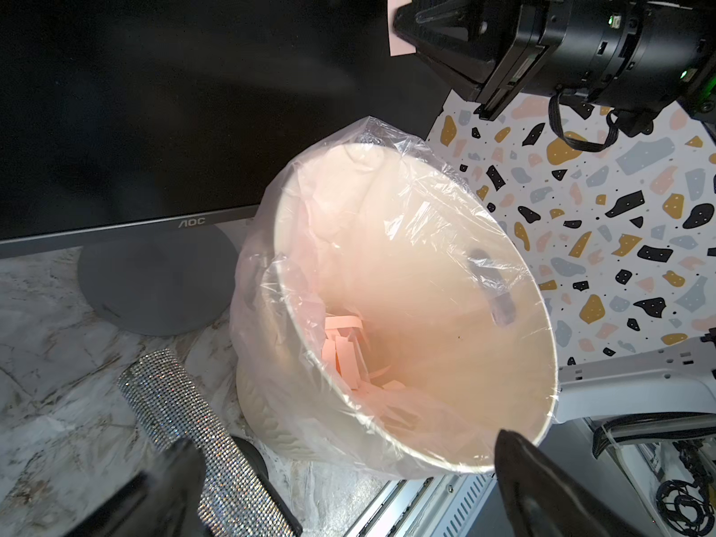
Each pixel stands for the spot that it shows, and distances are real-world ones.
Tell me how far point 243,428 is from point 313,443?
0.247 m

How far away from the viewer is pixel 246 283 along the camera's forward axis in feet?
0.589

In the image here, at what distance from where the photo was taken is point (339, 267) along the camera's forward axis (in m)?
0.407

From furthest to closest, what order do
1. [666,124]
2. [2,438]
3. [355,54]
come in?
[666,124]
[2,438]
[355,54]

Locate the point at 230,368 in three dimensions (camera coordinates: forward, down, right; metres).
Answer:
(0.405, 0.130, -0.177)

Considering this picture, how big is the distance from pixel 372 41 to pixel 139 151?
19.7cm

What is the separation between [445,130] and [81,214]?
29.42 inches

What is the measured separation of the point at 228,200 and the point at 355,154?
12.6cm

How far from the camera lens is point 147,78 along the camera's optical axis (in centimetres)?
17.7

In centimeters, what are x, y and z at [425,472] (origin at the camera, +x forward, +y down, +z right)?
(16.5, 10.7, 3.8)

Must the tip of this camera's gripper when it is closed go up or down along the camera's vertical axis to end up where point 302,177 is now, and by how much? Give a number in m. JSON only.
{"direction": "up", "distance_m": 0.114}

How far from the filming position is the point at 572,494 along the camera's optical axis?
6.5 cm

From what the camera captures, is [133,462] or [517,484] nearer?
[517,484]

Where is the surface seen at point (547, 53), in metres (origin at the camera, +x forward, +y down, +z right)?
(0.189, -0.120, 0.114)

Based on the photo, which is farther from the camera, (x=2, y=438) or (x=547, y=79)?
(x=2, y=438)

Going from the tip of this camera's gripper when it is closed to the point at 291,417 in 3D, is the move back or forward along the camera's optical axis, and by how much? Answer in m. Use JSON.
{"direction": "forward", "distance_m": 0.086}

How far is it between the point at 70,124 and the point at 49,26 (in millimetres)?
47

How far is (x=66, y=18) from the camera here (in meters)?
0.142

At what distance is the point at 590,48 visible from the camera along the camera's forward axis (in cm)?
20.1

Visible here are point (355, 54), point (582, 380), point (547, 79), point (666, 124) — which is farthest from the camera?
point (666, 124)

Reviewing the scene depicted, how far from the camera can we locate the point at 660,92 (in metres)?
0.215

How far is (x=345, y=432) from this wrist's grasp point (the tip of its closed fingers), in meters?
0.070

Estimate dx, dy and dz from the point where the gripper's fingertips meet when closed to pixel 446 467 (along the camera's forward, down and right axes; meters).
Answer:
(0.066, 0.047, 0.050)

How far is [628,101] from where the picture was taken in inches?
8.84

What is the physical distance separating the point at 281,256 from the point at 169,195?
0.137m

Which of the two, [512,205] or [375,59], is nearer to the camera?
[375,59]

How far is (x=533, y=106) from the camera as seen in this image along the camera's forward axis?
0.636 m
